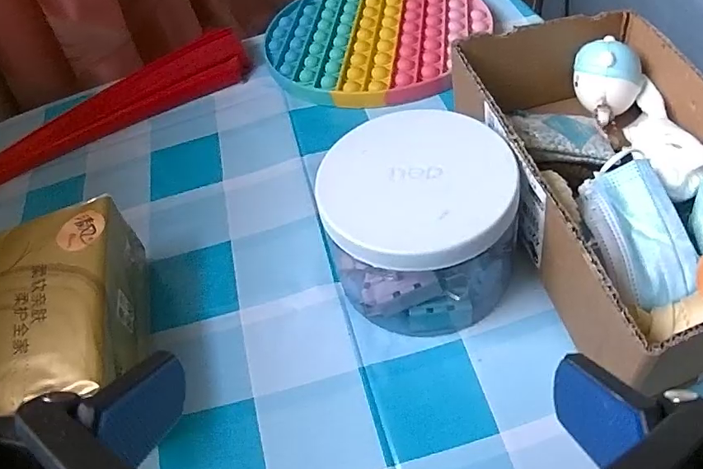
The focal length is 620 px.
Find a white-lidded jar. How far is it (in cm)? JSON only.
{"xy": [417, 185], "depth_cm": 28.6}
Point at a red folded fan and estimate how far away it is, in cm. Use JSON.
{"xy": [105, 115], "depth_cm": 46.9}
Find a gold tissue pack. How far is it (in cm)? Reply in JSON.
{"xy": [46, 305], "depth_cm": 27.7}
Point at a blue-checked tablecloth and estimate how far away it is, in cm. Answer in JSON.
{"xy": [278, 403], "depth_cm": 29.4}
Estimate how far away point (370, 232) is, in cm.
27.3
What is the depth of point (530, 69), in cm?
38.5
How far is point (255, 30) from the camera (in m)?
1.05
